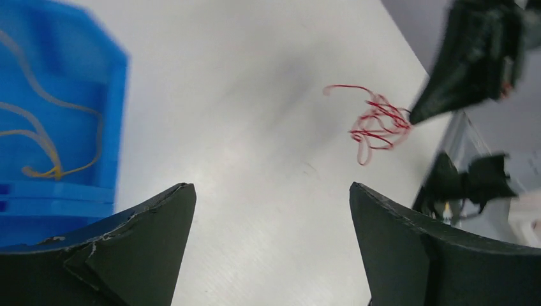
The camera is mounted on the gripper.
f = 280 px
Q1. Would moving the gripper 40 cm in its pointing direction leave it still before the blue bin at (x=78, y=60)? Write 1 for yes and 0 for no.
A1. 0

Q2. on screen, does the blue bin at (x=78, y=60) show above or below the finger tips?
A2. above

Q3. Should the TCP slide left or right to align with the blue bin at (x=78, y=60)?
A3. left

